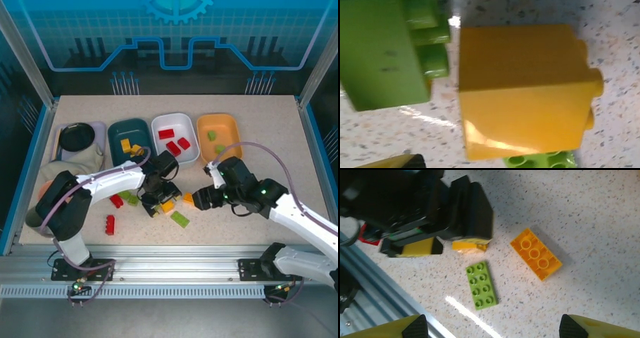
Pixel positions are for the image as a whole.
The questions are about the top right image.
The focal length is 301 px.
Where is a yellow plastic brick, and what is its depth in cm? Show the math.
Pixel: (521, 92)
Edge pixels: (460, 94), (602, 87)
Apparent size = sqrt((602 - 460)^2 + (94 - 87)^2) = 142 px
Real size ≈ 4.0 cm
Depth = focal length * real size / apparent size = 301 * 4.0 / 142 = 8.5 cm
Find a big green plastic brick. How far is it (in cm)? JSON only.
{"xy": [371, 27], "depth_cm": 6.2}
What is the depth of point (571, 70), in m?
0.087
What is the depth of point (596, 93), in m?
0.088
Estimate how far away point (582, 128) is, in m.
0.095
